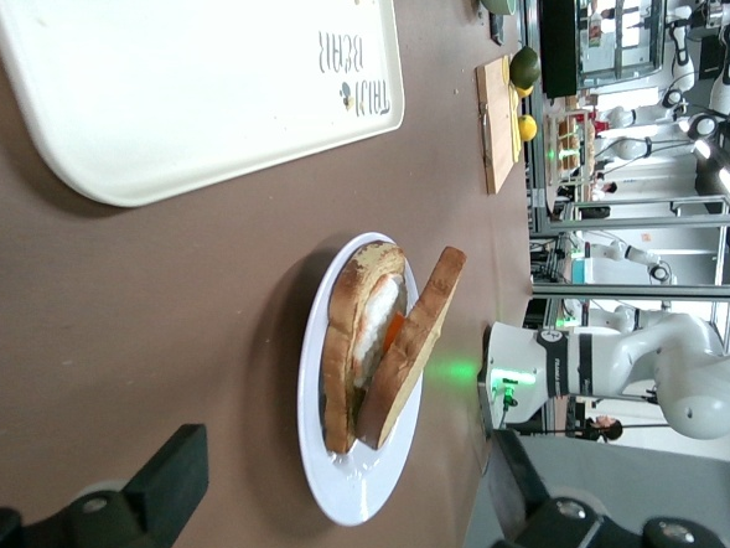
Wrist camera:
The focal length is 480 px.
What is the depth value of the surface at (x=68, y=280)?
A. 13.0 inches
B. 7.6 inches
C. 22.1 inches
B.
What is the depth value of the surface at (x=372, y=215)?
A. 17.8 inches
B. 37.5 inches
A.
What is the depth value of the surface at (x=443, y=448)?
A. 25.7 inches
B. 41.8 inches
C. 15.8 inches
A.
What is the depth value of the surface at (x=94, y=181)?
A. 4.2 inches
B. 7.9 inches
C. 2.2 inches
B.
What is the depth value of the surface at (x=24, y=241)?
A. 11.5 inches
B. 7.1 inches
B.
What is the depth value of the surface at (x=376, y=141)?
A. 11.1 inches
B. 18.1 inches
B.
